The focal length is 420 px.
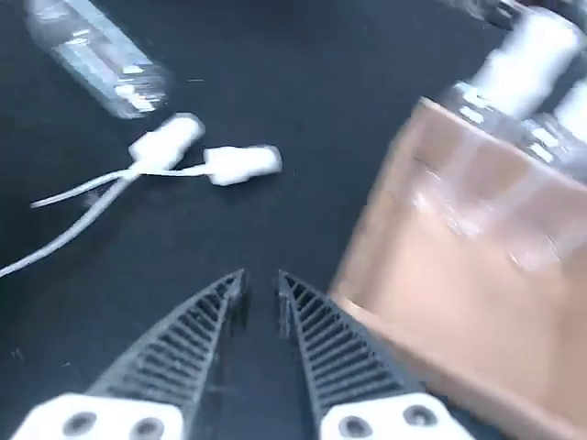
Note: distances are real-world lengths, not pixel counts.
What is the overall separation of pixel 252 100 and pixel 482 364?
0.743 ft

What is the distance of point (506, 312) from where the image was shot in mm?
272

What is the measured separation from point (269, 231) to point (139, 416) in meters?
0.188

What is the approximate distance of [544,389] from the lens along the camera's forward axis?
254 millimetres

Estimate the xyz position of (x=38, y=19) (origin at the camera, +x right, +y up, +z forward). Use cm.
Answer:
(-17.0, 13.3, 28.5)

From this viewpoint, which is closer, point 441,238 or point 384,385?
point 384,385

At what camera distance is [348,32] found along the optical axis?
32.5 centimetres

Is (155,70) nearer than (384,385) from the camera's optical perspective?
No

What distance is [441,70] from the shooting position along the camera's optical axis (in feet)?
1.073

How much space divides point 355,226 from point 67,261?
17.2cm

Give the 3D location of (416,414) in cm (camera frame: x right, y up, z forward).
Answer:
(2.4, -3.7, 7.7)

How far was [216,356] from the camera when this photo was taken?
0.317 feet

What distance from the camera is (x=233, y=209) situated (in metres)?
0.260

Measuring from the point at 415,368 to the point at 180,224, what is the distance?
15.3cm

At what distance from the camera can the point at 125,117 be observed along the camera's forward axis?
270mm

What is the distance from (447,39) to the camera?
0.339 m

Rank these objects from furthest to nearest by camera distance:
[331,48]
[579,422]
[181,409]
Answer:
1. [331,48]
2. [579,422]
3. [181,409]

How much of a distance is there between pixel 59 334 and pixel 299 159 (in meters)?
0.173

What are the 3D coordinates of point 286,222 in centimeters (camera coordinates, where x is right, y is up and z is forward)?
(-0.1, -0.5, 26.2)

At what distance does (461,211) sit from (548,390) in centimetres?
12.2

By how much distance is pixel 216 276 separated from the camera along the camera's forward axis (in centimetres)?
24.5

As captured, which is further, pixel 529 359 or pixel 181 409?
pixel 529 359

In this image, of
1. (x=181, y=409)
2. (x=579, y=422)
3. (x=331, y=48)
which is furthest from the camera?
(x=331, y=48)
